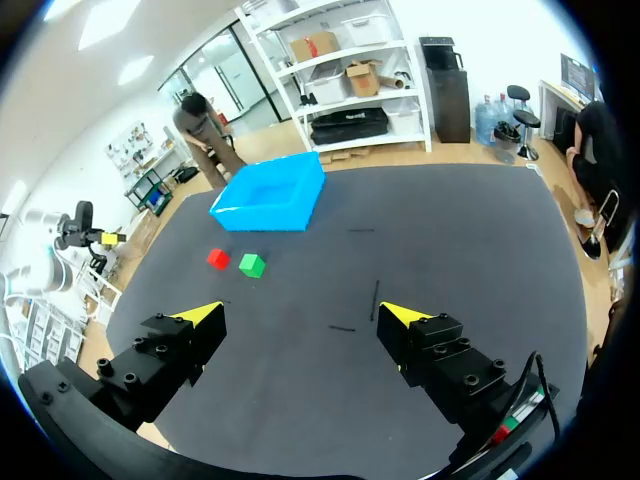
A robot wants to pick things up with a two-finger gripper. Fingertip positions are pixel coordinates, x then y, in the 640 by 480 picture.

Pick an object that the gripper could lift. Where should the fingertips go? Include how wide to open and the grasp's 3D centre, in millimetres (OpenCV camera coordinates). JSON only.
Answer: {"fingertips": [[248, 285], [260, 252]], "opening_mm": 70, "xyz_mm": [-97, 64, 369]}

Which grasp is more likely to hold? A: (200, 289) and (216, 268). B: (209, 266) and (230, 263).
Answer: B

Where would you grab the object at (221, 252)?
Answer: [[212, 271], [229, 250]]

